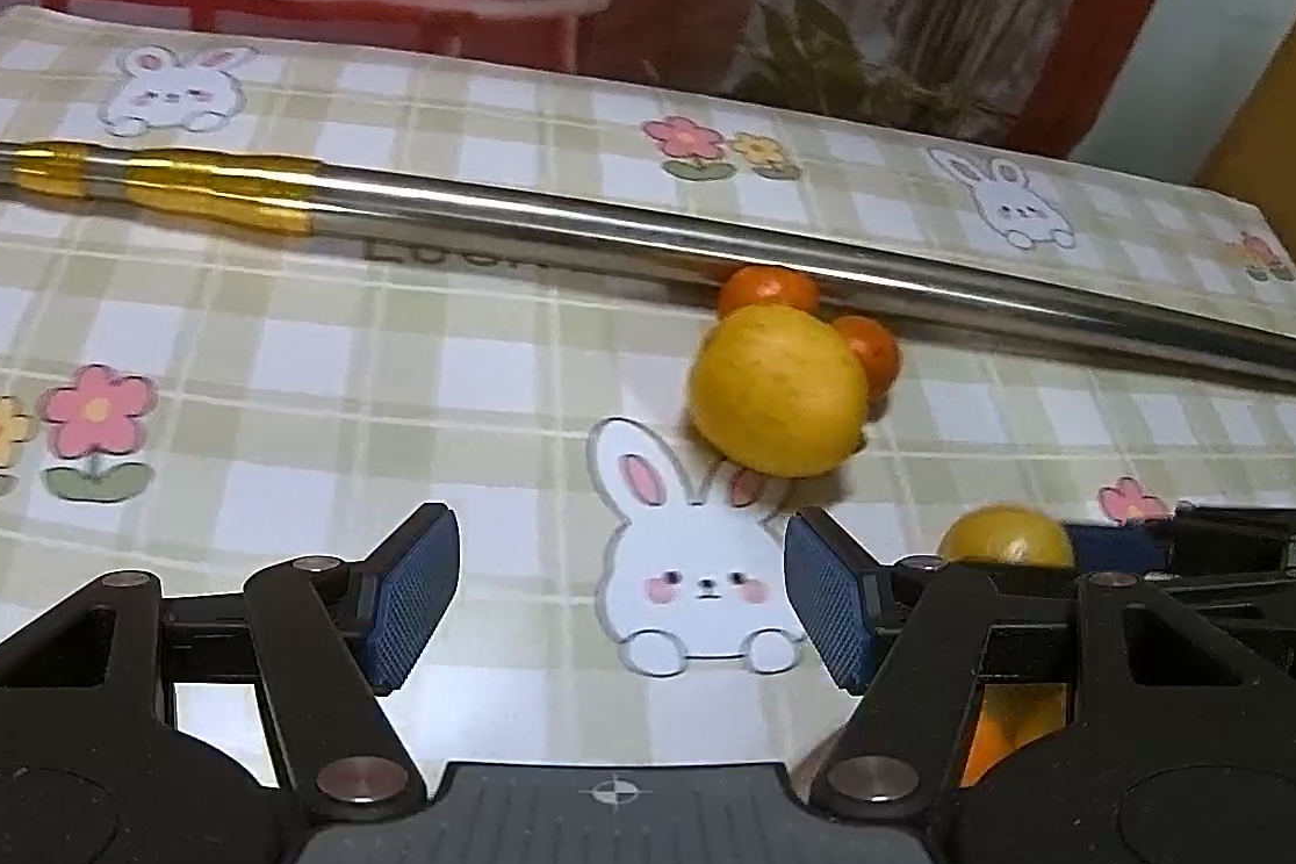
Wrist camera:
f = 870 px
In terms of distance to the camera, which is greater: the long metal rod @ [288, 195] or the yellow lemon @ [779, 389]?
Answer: the long metal rod
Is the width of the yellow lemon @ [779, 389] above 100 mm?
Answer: no
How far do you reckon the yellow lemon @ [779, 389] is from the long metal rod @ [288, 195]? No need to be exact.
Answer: 195 mm
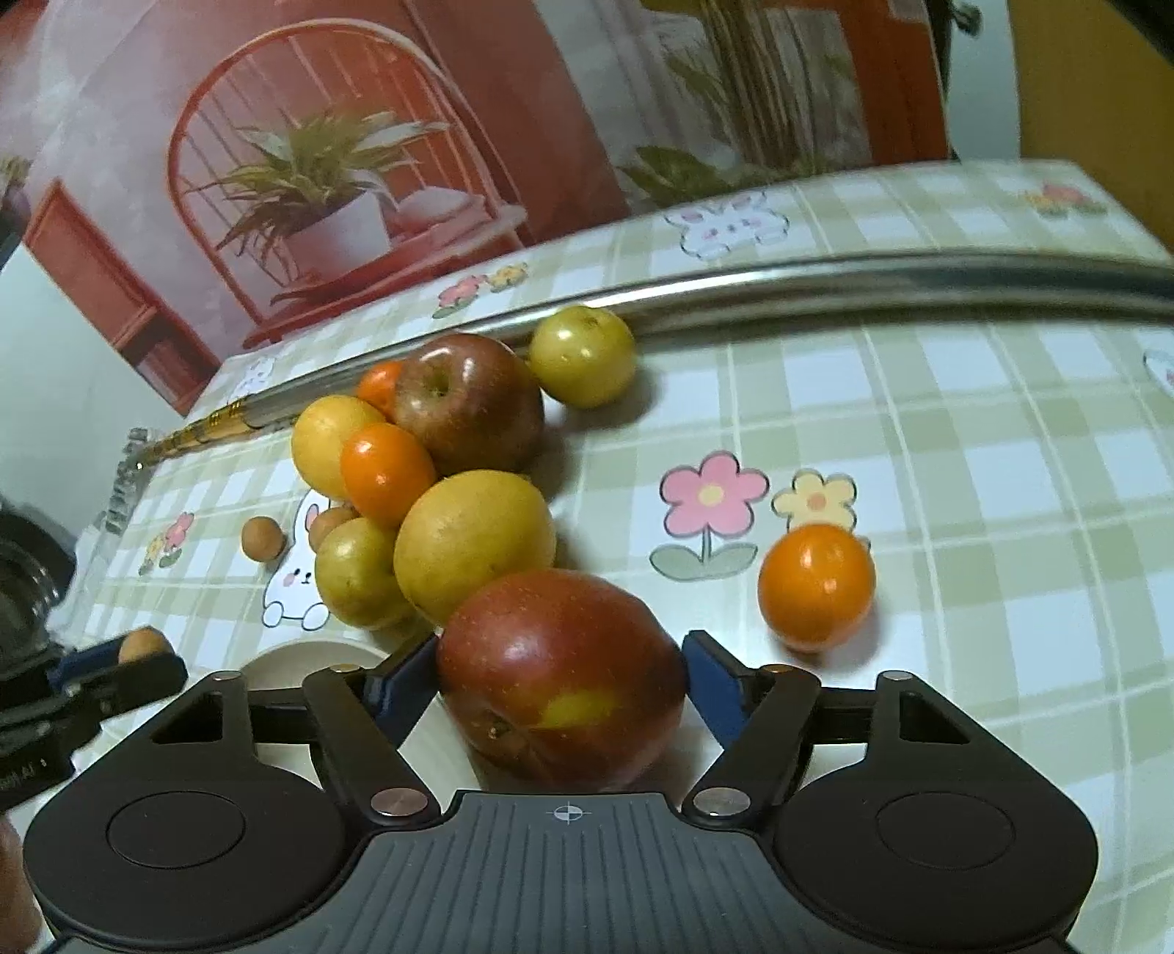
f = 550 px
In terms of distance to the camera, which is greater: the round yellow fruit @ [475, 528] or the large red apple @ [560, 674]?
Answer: the round yellow fruit
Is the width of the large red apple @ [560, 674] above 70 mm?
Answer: no
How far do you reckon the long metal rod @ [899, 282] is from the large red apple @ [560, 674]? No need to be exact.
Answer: 219 mm
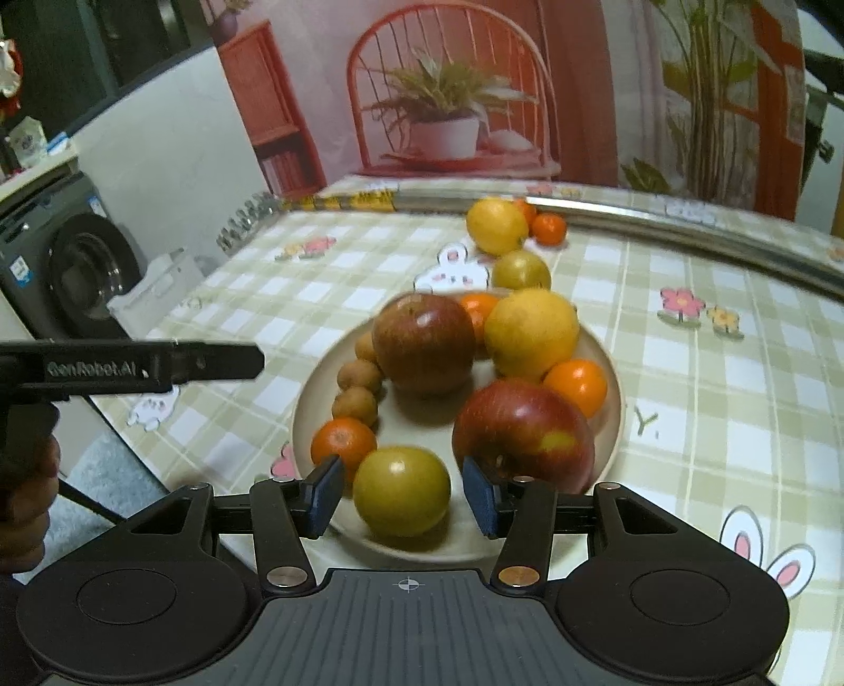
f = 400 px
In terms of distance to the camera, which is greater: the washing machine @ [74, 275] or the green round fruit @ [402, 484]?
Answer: the washing machine
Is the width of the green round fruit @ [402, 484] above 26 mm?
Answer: yes
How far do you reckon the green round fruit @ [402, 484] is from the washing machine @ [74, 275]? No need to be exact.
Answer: 1579 mm
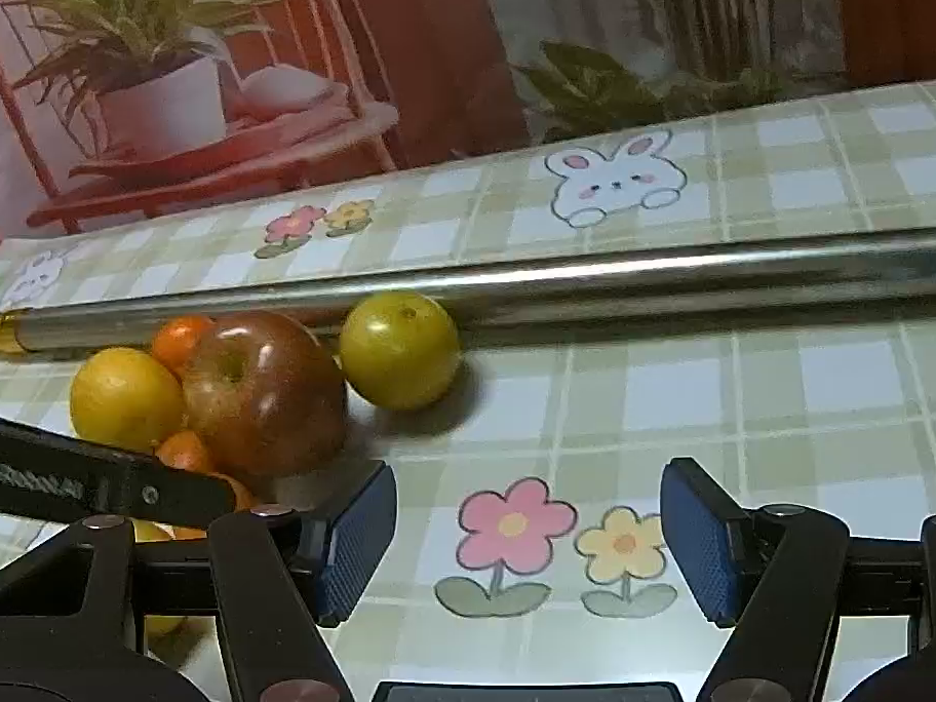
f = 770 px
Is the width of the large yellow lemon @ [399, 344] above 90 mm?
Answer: no
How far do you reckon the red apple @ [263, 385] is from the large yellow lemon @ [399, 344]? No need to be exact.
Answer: 54 mm
